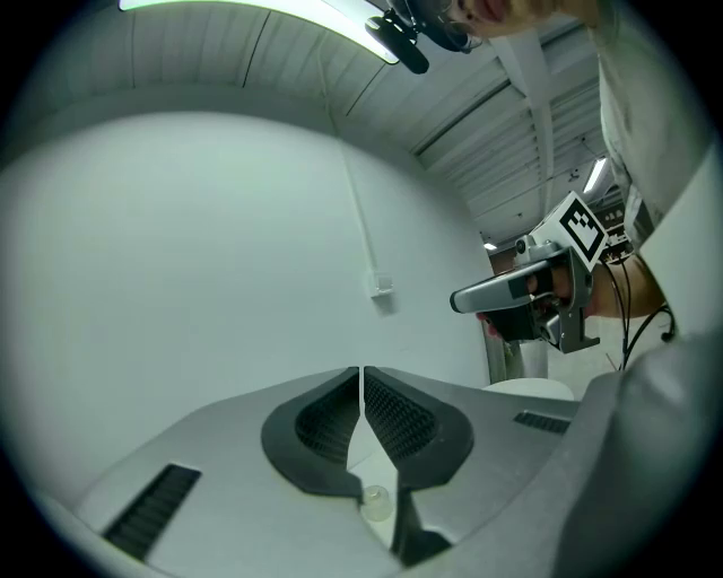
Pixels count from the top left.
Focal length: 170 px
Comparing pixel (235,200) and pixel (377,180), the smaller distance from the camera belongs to pixel (235,200).
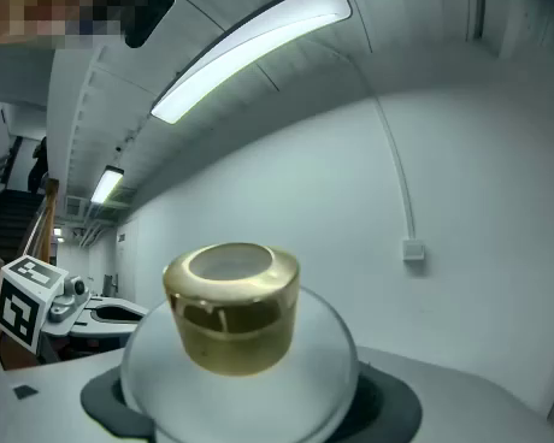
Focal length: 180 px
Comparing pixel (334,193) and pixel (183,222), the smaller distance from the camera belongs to pixel (334,193).
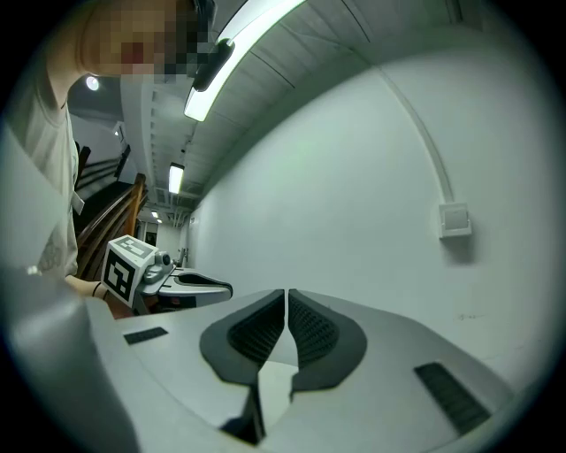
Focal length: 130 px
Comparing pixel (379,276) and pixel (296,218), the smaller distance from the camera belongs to pixel (379,276).
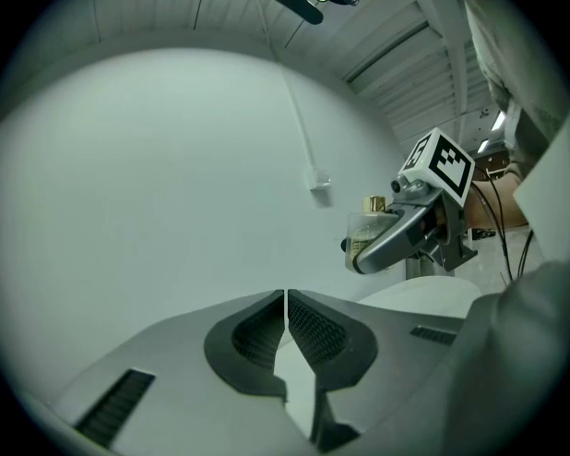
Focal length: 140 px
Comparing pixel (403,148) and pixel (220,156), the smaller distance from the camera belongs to pixel (220,156).
